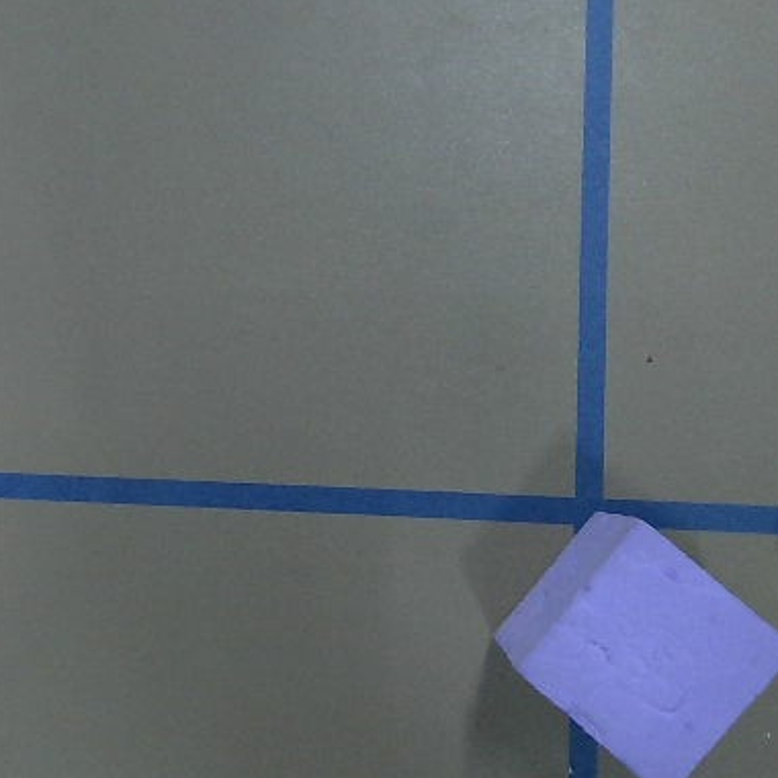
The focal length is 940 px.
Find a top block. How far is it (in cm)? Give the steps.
Pixel: (625, 633)
Edges: (577, 722), (704, 571)
Size in pixels = sqrt((704 - 577)^2 + (722 - 571)^2) = 197 px
True size: about 6.0 cm
Distance = focal length * true size / size in pixels = 940 * 6.0 / 197 = 28.6 cm
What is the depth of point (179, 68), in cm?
37.7
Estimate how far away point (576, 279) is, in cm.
35.6
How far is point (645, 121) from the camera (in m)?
0.359
